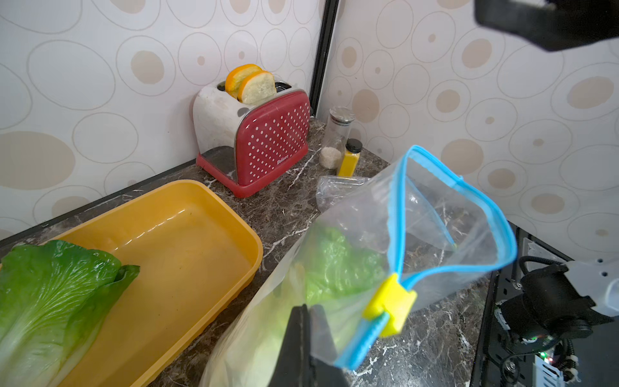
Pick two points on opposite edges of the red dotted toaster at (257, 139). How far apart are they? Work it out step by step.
Actual size ≈ 27.1 cm
Opposite edges: (197, 141), (306, 138)
Apparent size = √((306 − 197)² + (141 − 138)²) = 109 px
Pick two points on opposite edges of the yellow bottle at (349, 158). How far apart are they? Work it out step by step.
Actual size ≈ 10.0 cm
Opposite edges: (344, 176), (356, 139)
Apparent size = √((356 − 344)² + (176 − 139)²) = 39 px
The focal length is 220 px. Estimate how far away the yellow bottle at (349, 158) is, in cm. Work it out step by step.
Distance from the camera = focal length × actual size ÷ apparent size = 220 × 10.0 ÷ 39 = 56.4 cm
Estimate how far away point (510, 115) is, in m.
0.53
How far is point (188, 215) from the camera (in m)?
0.46
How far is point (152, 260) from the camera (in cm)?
38.7
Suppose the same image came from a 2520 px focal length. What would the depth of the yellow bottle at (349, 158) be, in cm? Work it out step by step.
Distance from the camera = focal length × actual size ÷ apparent size = 2520 × 10.0 ÷ 39 = 646.2 cm
